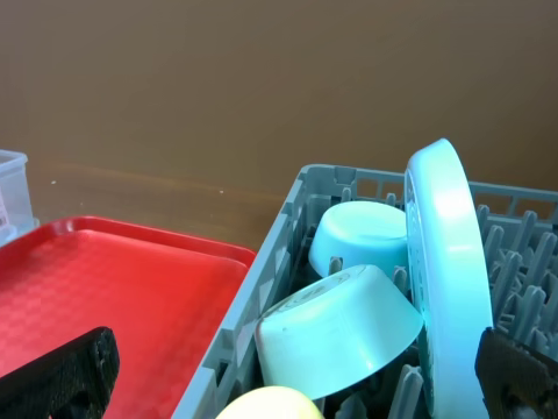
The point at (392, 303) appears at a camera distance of 0.227 m.
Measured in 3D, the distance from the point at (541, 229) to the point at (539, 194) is 0.042 m.
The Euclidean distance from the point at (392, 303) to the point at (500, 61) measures 0.431 m.
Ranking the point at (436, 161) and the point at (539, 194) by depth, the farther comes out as the point at (539, 194).
